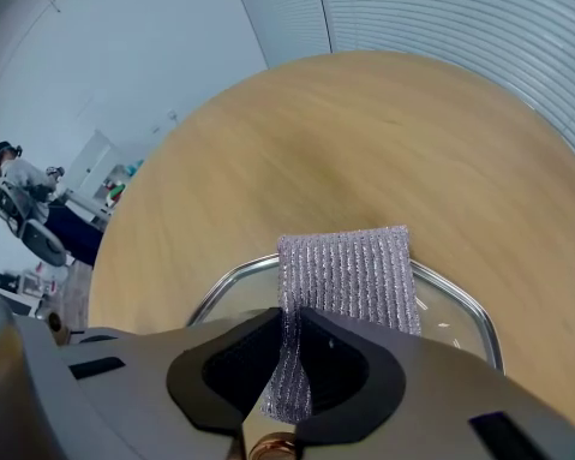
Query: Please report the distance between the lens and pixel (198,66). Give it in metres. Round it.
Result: 1.18
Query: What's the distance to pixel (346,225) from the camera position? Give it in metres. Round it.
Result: 0.17
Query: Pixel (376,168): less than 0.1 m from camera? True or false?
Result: False
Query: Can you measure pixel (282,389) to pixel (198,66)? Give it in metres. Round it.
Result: 2.07
